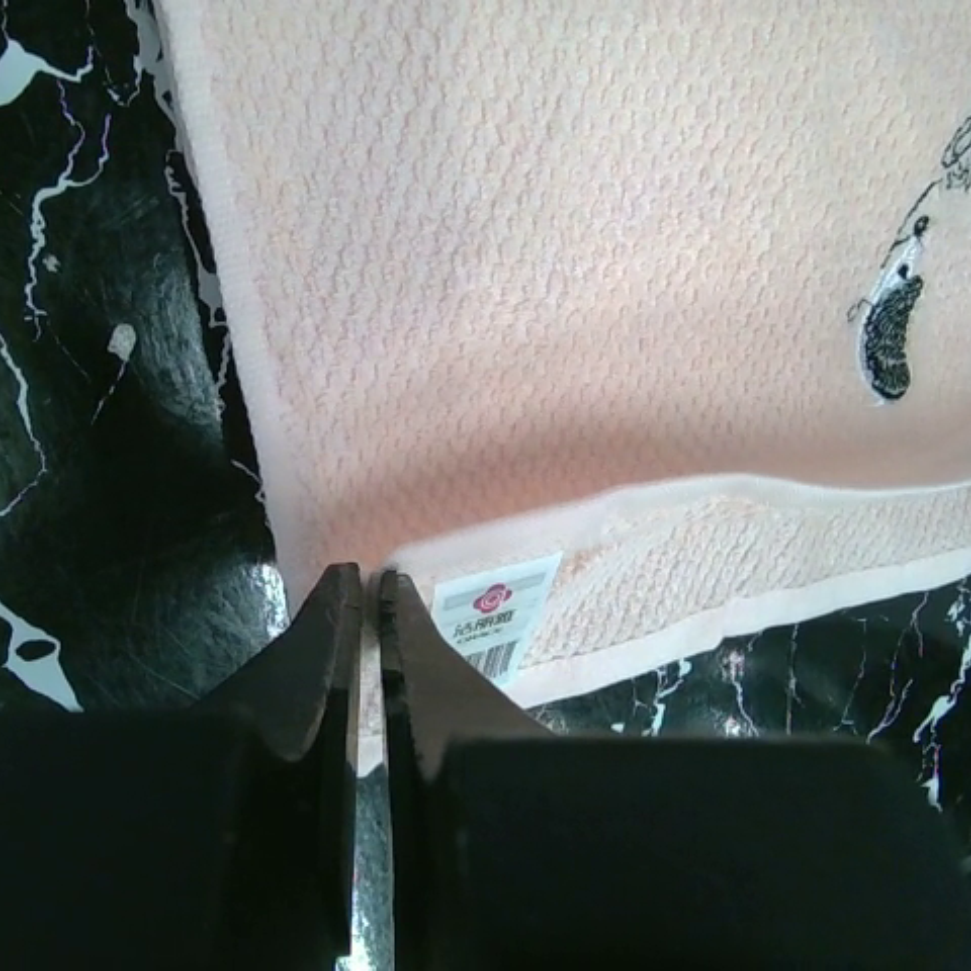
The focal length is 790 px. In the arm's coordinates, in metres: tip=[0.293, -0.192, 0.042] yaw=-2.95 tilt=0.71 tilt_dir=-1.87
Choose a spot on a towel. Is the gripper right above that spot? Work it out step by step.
Towel: pixel (626, 302)
Going straight down, the gripper lands at: (329, 553)
Offset right in the image ≈ 0.072 m
Offset up in the image ≈ 0.053 m
Image right, in the arm's axes = (cos(yaw), sin(yaw)) = (cos(-2.95), sin(-2.95)) = (-0.982, -0.190)
Image up, in the arm's axes = (-sin(yaw), cos(yaw)) = (0.190, -0.982)
Move = offset right × image right + offset up × image up = 0.072 × (-0.982, -0.190) + 0.053 × (0.190, -0.982) = (-0.061, -0.066) m
Goal = tip + move = (0.293, -0.192) + (-0.061, -0.066) = (0.232, -0.258) m
Length of the move = √((-0.061)² + (-0.066)²) = 0.090 m
Lined up (within 0.02 m)? 0.090 ≥ 0.02, so no
